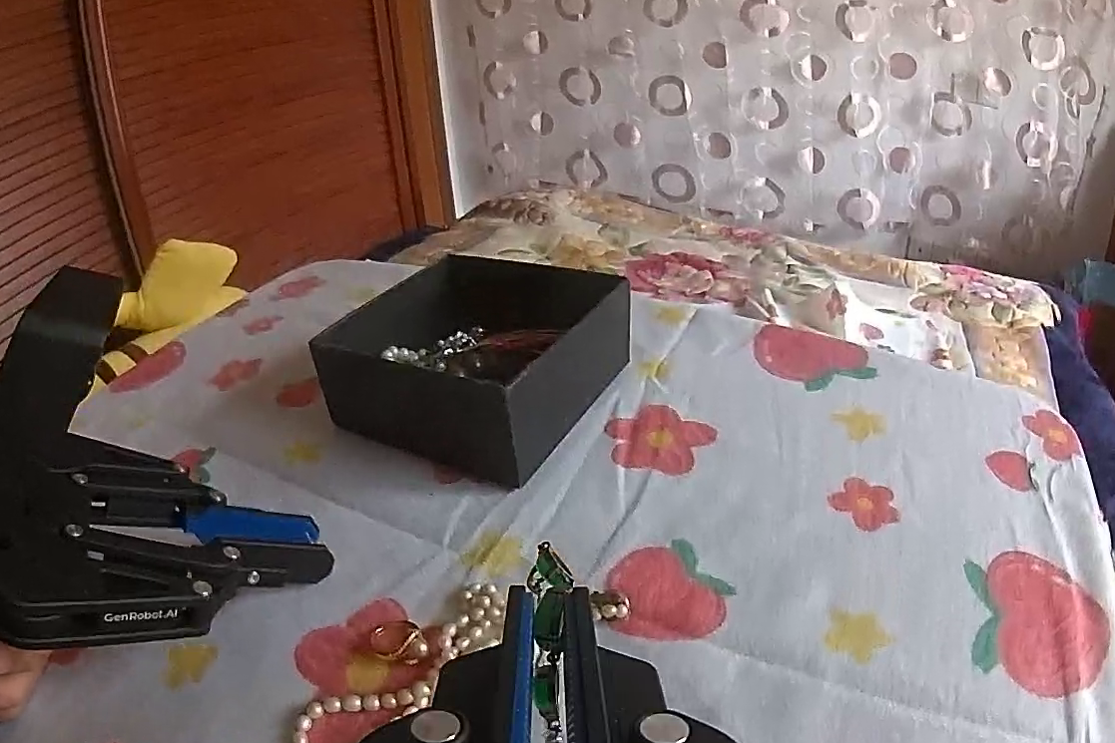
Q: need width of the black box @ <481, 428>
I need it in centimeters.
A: Around 15.7 centimeters.
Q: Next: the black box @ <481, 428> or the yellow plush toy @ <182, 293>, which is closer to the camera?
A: The black box.
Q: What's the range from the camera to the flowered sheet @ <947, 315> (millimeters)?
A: Around 958 millimeters.
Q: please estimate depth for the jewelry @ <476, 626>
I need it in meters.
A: Around 0.221 meters.
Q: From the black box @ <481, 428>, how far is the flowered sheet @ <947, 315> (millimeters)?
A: Around 1072 millimeters.
